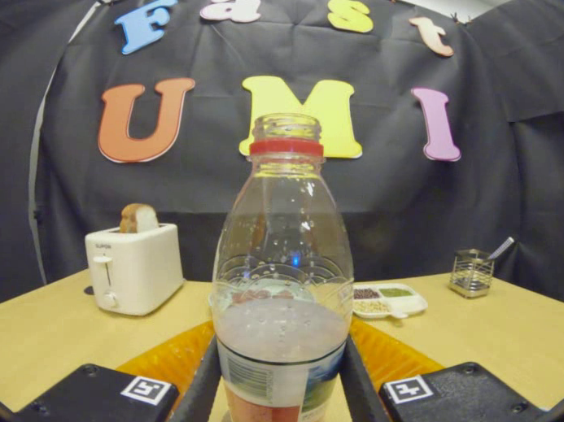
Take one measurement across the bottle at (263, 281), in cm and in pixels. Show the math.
Physical span ≈ 5.7 cm
Endpoints: (213, 277), (352, 289)
Apparent span = √((352 − 213)² + (289 − 277)²) = 140 px
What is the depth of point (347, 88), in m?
0.723
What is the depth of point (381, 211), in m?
0.722
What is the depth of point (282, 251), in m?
0.094
